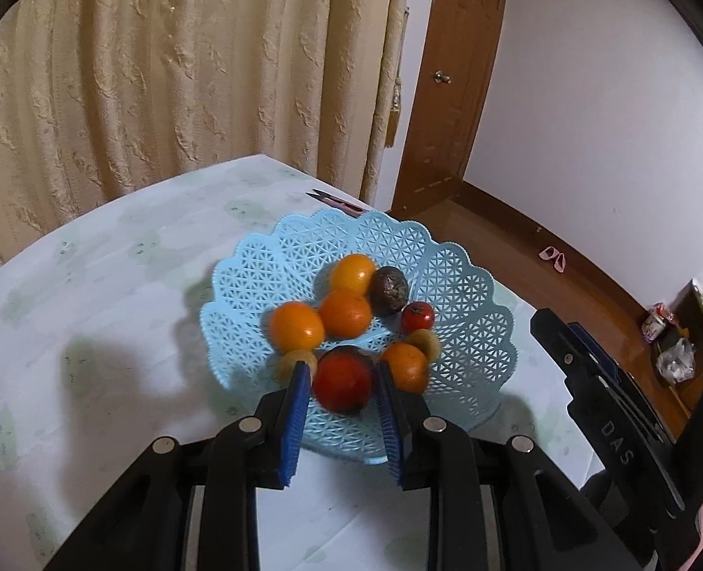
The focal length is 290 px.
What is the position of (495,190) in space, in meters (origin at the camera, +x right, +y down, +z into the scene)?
(1.157, -0.772, 2.070)

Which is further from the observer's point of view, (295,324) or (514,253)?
(514,253)

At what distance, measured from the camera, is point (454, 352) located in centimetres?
21.2

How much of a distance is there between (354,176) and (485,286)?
814 mm

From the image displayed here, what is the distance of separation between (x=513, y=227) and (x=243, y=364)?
2.417 metres

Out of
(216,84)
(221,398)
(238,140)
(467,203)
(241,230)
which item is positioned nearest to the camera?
(221,398)

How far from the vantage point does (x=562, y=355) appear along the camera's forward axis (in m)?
0.121

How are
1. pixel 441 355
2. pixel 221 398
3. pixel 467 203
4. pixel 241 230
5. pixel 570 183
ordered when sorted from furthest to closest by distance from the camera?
pixel 467 203
pixel 570 183
pixel 241 230
pixel 441 355
pixel 221 398

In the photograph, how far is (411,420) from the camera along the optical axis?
8.0 cm

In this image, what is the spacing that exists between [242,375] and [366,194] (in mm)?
963

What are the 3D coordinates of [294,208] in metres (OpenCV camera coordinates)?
(-0.072, -0.100, 0.363)

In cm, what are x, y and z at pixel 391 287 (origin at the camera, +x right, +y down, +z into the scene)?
(3.2, 0.2, 23.1)

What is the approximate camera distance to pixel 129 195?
0.328 m

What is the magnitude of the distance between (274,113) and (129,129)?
372 millimetres

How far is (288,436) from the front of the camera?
7.4 centimetres

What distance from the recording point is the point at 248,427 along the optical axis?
0.072 meters

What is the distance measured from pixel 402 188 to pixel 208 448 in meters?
1.652

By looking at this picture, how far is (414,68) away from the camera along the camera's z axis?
3.398 ft

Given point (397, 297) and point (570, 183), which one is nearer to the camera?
point (397, 297)

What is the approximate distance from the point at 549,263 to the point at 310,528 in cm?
235.7

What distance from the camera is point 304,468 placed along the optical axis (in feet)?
0.497

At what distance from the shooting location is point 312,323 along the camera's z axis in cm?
19.4

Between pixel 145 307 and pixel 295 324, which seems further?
pixel 145 307
